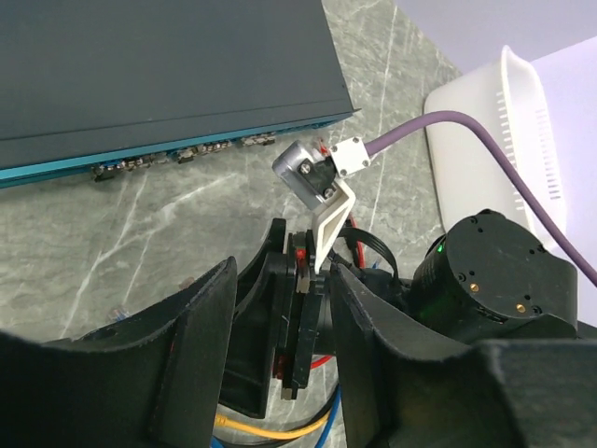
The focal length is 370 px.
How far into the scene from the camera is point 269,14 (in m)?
0.352

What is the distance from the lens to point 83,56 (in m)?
0.230

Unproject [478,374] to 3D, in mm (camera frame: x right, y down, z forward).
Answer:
(18, 15, 36)

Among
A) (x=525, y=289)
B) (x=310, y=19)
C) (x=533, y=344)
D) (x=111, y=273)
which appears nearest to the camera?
(x=533, y=344)

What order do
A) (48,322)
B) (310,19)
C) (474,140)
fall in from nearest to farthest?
(48,322), (310,19), (474,140)

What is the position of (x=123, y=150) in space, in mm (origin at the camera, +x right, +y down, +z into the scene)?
(-115, -50, 240)

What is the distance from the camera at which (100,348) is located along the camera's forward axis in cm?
6.0

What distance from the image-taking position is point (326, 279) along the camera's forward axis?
209 millimetres

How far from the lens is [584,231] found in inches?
27.50

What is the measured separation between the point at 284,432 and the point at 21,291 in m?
0.252

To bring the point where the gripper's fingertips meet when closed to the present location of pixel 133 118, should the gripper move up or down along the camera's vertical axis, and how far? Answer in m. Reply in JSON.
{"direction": "up", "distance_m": 0.092}

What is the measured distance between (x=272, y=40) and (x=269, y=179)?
0.443ft

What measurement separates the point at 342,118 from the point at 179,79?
202 millimetres

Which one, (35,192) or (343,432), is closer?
(35,192)

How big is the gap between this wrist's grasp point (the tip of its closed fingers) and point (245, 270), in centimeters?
12.5

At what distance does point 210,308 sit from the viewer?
105 mm

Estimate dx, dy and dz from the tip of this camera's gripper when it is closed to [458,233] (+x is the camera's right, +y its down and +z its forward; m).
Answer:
(0.085, -0.014, 0.030)

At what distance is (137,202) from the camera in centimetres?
28.5

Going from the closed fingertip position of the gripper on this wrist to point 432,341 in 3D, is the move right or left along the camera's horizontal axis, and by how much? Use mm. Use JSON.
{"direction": "right", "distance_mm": 33}

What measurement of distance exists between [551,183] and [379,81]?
437 mm

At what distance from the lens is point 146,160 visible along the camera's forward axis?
270 mm

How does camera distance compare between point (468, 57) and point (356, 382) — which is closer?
point (356, 382)

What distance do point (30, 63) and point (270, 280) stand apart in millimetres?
187

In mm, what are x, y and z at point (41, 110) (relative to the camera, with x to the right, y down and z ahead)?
(-149, -67, 210)

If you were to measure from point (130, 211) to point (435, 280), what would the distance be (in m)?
0.224

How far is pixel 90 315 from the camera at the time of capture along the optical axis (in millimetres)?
252
